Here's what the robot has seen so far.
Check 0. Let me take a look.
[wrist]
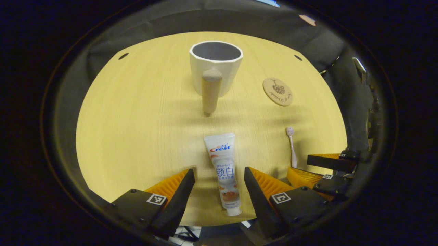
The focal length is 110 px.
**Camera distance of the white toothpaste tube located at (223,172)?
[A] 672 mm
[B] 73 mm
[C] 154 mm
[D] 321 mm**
C

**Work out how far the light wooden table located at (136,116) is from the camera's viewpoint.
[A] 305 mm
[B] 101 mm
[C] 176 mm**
C

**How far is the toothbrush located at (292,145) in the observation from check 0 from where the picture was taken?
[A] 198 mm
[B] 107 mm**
A

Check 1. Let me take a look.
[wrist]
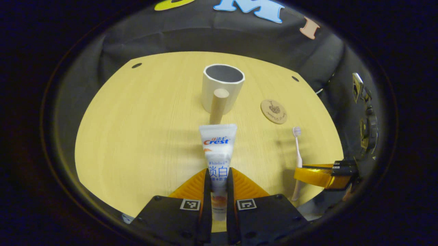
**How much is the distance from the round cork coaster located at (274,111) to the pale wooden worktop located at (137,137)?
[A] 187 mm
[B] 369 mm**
B

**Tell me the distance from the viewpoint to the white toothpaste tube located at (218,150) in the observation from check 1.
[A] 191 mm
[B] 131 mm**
B

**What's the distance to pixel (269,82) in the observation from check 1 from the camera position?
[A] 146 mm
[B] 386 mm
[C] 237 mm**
B

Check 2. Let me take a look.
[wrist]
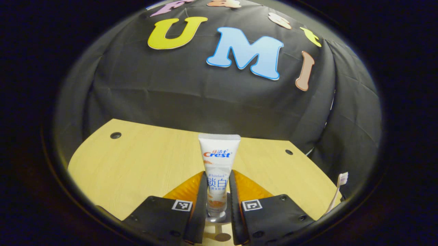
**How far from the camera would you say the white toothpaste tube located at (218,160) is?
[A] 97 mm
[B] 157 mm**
A

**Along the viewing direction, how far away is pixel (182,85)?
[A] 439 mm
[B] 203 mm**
A

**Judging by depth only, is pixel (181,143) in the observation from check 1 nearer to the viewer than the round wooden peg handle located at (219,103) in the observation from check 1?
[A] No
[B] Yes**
A

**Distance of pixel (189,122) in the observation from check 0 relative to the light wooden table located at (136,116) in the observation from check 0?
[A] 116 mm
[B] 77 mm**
A

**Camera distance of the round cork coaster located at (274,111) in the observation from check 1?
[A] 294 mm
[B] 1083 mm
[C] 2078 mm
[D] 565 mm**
A

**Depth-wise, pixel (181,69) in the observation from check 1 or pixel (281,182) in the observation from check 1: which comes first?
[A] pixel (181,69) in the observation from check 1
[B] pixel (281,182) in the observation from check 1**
B

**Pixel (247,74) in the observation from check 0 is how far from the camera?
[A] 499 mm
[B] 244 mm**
B

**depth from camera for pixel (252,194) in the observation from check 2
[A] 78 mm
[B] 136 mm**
A

